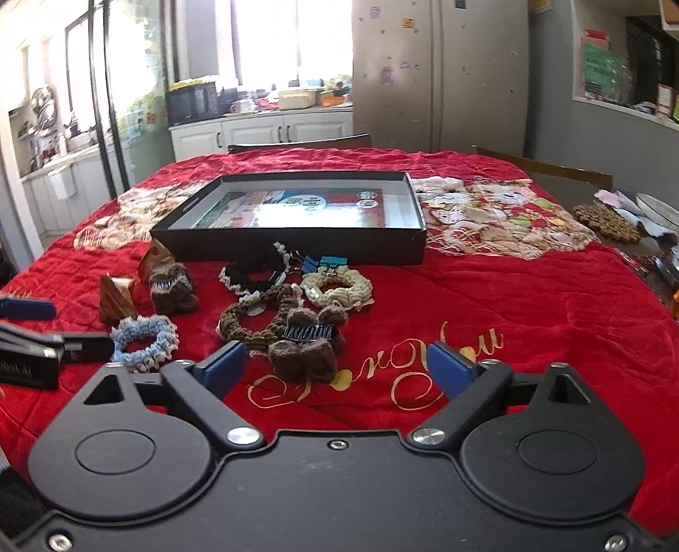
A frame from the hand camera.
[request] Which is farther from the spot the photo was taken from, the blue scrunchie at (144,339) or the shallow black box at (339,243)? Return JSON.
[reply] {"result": "shallow black box"}
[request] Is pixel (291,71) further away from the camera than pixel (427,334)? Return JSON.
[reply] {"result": true}
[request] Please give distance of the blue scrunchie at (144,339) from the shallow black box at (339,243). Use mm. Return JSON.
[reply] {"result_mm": 210}
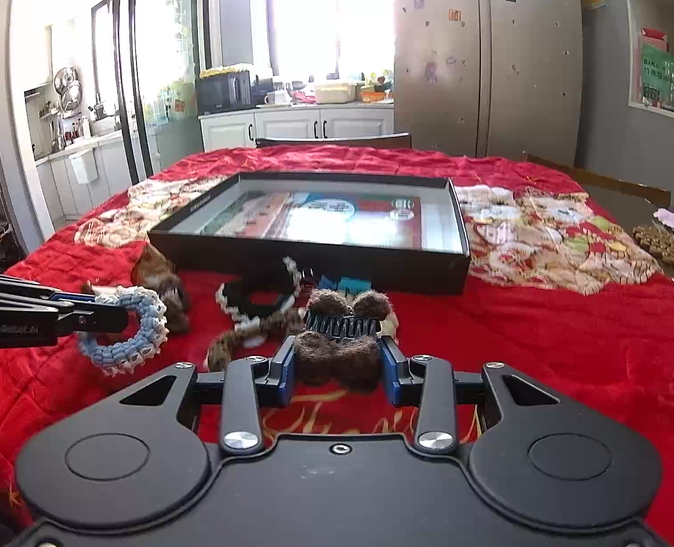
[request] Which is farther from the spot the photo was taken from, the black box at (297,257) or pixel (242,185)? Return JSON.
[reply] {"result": "pixel (242,185)"}
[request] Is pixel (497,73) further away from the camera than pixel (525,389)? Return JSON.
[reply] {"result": true}
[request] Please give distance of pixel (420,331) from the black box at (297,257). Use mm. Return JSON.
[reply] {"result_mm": 120}
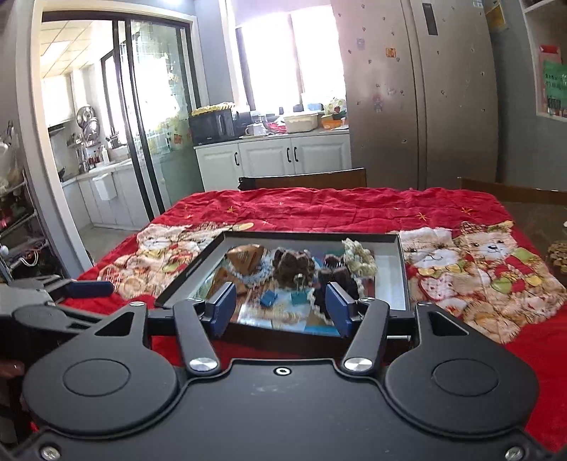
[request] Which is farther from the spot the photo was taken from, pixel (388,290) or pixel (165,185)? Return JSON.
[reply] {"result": "pixel (165,185)"}
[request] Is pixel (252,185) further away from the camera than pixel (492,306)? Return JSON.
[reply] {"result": true}
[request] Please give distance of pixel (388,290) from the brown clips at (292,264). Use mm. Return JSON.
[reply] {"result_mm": 138}
